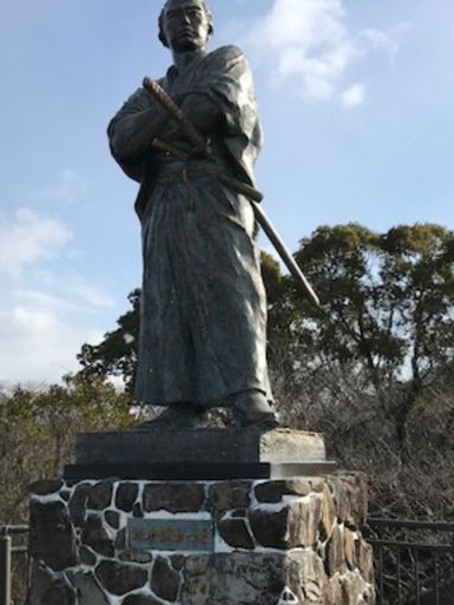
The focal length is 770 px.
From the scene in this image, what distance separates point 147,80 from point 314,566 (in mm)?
2338

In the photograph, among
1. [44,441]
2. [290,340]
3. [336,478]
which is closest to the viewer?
[336,478]

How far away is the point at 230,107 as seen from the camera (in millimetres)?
3967

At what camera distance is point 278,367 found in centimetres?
1625

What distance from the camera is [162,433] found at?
3.71 m

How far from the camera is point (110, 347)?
18094 millimetres

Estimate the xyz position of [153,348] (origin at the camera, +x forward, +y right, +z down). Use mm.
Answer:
(4063, -386, 243)

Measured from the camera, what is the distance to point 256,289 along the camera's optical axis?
400cm

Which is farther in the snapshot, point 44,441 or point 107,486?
point 44,441

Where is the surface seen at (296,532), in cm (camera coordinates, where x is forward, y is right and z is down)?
(331, 30, 100)

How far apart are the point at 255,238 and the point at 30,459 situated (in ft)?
28.8

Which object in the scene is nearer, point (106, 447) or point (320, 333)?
point (106, 447)

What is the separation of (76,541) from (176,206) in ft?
5.89

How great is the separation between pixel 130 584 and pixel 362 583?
135cm

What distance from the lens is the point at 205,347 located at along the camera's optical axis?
3935mm

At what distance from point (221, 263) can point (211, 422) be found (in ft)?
3.32

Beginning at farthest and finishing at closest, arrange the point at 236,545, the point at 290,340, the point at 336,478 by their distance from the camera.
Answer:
the point at 290,340 > the point at 336,478 > the point at 236,545

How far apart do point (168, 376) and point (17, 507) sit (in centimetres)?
894

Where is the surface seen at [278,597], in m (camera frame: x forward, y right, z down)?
(3.21, 0.22, 1.25)

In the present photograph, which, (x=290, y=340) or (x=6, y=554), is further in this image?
(x=290, y=340)

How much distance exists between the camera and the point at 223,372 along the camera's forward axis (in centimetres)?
385

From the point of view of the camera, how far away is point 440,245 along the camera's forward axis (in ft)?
57.9

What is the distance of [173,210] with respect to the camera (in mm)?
4118
